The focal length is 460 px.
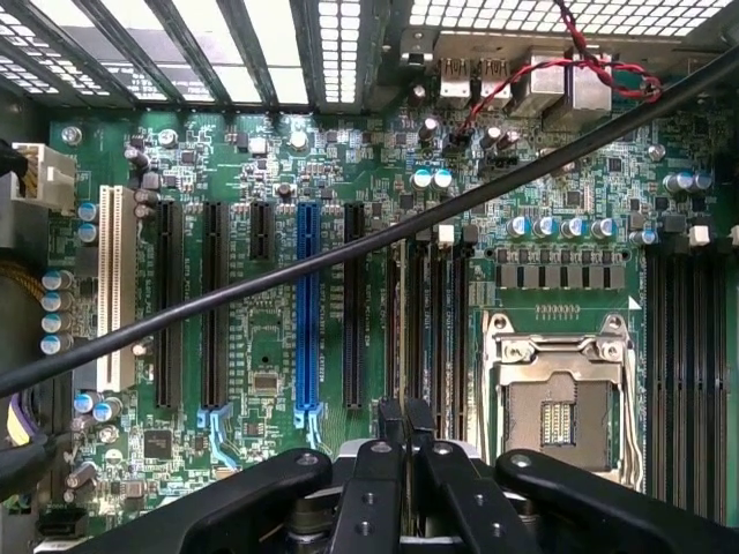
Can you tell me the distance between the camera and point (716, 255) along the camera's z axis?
0.213 metres

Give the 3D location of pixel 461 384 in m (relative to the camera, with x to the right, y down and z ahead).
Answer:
(0.042, 0.047, 0.207)

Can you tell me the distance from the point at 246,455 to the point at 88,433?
0.070 m

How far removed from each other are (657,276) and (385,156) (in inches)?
5.50

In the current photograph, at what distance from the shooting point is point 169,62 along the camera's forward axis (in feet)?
0.544

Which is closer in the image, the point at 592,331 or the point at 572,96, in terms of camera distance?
the point at 572,96

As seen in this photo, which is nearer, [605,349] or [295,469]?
[295,469]

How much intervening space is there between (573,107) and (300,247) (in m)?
0.128

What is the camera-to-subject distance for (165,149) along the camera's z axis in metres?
0.204

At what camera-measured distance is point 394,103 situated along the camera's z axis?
0.210m

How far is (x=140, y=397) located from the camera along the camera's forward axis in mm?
202

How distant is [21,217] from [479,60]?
20.8 cm

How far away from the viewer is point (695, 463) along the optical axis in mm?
213

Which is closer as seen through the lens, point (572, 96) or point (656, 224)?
point (572, 96)

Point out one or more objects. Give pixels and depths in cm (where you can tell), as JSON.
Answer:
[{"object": "empty processor socket", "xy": [560, 404], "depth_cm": 21.0}, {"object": "black cable", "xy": [346, 248]}, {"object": "motherboard", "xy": [266, 150], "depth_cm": 20.5}]

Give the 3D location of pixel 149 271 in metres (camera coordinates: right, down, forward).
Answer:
(-0.098, -0.005, 0.202)

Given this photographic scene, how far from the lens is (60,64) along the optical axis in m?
0.164

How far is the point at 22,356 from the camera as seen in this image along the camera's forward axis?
0.190m
